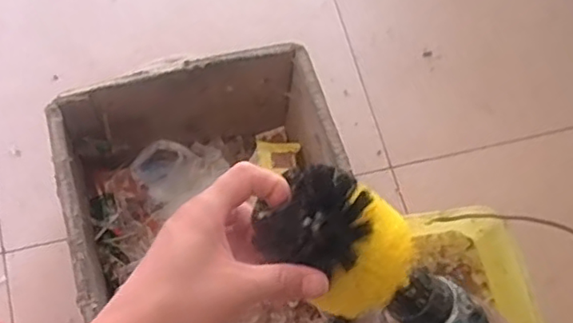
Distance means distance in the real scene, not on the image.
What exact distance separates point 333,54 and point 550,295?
49.0 centimetres

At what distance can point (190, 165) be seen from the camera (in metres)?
0.79

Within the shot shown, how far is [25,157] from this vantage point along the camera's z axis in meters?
0.90

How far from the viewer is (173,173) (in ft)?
2.65

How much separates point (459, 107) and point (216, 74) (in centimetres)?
41.3

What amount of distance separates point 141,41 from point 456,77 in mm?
503

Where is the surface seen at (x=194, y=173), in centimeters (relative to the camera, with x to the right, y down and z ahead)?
(-12.4, 1.9, 79.7)

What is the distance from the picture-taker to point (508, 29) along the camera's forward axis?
1078 mm

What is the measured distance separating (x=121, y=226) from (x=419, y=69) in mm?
531

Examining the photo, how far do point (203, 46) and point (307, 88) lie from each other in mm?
313

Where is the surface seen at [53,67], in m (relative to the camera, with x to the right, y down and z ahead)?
(-0.378, -0.147, 0.973)

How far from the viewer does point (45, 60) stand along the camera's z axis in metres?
0.97

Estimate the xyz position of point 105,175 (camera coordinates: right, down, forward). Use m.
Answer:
(-0.249, 0.020, 0.813)

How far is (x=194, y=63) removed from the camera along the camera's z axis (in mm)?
743

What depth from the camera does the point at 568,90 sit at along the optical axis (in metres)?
1.01

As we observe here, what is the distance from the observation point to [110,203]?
2.674 feet

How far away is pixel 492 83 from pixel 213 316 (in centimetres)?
80.1

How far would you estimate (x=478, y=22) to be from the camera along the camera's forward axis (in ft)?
3.54
